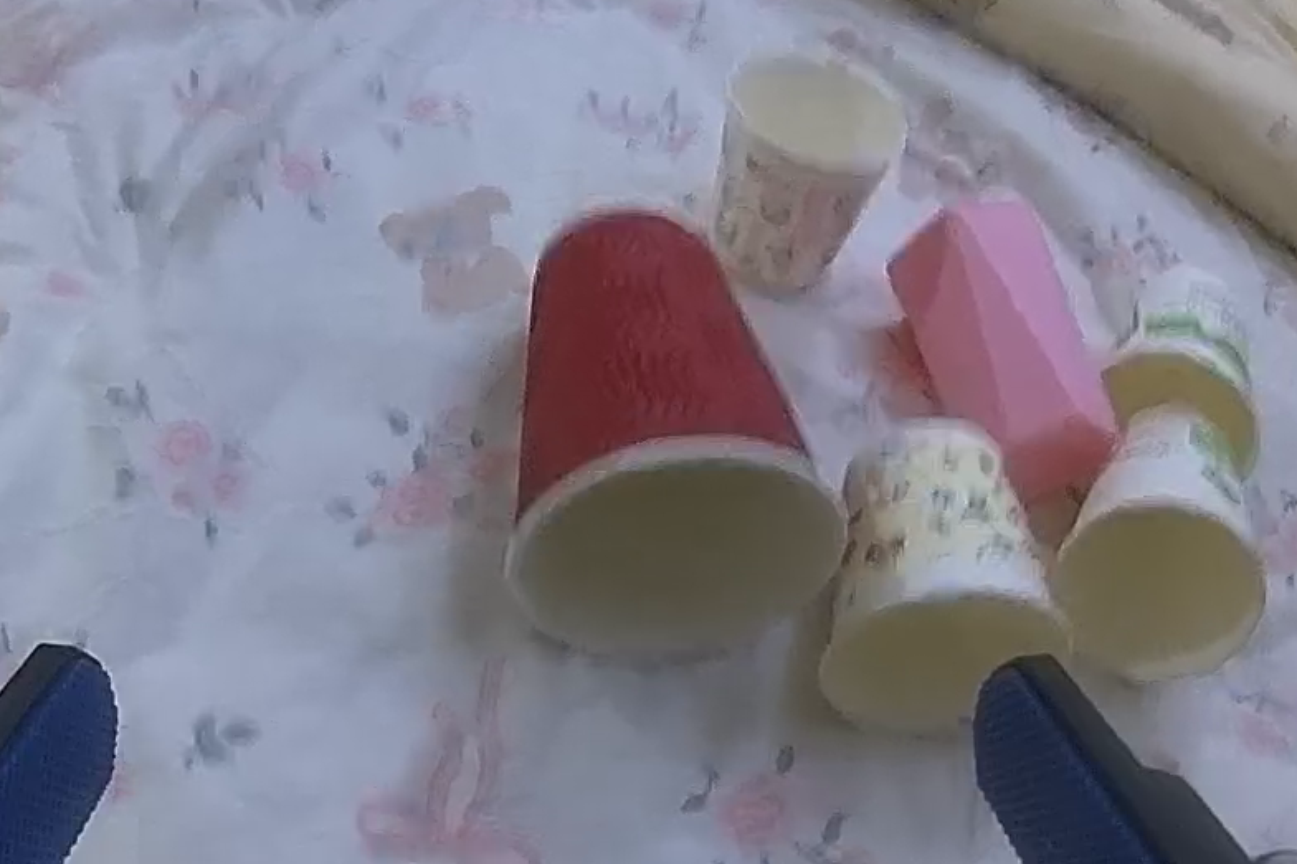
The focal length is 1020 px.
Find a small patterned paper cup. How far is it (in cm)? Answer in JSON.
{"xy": [805, 146], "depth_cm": 34.2}
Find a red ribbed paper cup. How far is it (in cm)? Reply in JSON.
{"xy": [678, 519], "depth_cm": 24.6}
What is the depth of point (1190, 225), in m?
0.430
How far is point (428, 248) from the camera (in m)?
0.373
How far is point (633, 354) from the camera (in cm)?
26.0
